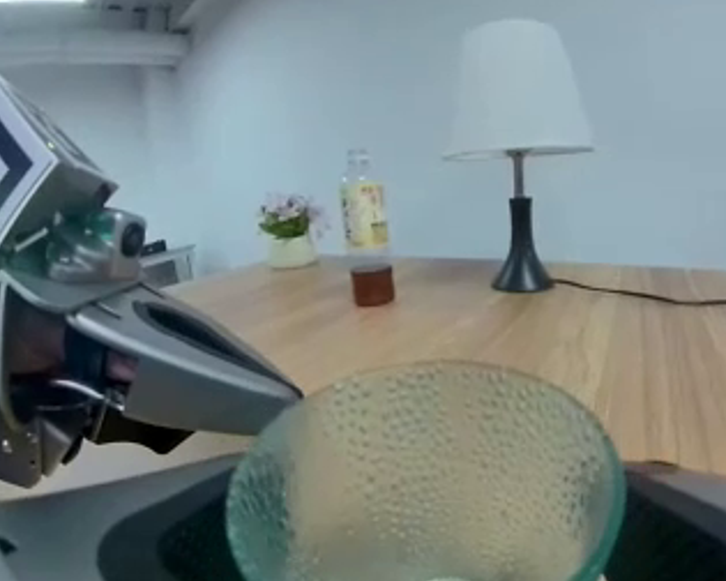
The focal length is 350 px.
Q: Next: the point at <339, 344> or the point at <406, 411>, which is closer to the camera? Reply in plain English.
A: Pretty sure it's the point at <406, 411>.
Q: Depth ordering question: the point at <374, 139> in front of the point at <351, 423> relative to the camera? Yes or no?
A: No.
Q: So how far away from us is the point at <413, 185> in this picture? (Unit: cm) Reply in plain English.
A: Its depth is about 130.1 cm.
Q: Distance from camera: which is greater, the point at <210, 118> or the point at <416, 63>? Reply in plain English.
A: the point at <210, 118>
